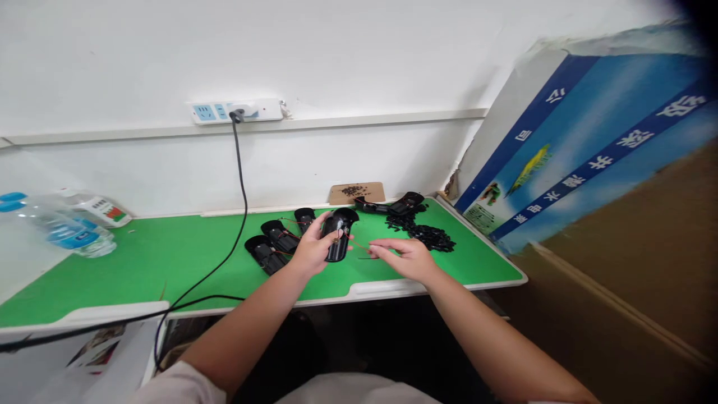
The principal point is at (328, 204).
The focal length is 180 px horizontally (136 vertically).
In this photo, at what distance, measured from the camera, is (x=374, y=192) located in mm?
601

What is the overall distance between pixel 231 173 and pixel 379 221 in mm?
463

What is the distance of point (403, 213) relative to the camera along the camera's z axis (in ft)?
1.774

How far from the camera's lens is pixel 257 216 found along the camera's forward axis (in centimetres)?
58.0

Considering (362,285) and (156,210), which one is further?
(156,210)

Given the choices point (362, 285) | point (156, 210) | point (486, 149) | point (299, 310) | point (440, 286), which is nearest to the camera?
point (440, 286)

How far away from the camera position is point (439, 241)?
45.5 centimetres

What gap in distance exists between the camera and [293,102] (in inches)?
15.29

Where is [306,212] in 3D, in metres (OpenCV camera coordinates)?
(-0.064, 0.032, 0.537)

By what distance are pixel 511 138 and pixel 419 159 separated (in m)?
0.205

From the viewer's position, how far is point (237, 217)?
1.905 feet

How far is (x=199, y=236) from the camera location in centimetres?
52.4

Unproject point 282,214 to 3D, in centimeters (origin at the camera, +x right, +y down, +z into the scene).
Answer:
(-14.5, 4.3, 58.3)

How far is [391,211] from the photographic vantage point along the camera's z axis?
21.11 inches

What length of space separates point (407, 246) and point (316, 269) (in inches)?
6.38

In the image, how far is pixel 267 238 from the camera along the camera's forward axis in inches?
17.93

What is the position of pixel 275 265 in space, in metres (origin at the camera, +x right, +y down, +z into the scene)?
(-0.114, 0.176, 0.394)

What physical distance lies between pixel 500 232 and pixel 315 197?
50.9 centimetres

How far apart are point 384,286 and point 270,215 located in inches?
16.13

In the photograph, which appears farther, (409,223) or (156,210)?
(156,210)

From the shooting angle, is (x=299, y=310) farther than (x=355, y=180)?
Yes

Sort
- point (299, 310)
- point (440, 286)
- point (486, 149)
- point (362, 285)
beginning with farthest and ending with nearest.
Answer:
point (299, 310)
point (486, 149)
point (362, 285)
point (440, 286)

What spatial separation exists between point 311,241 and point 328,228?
5.2 cm
